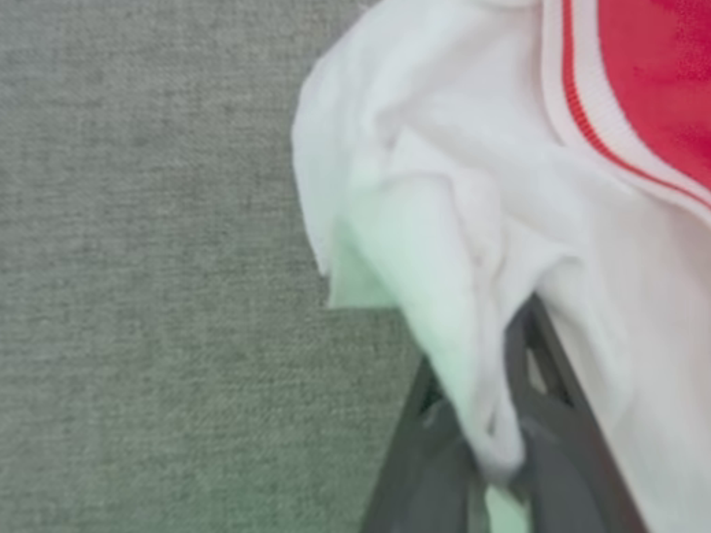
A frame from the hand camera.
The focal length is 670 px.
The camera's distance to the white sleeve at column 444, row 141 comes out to 10.9 cm.
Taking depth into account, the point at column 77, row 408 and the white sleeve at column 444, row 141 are 7.5 cm apart.
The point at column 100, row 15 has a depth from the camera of 14.1 cm.
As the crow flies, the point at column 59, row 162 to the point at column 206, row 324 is 4.1 cm.
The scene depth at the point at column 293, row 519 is 11.9 cm.
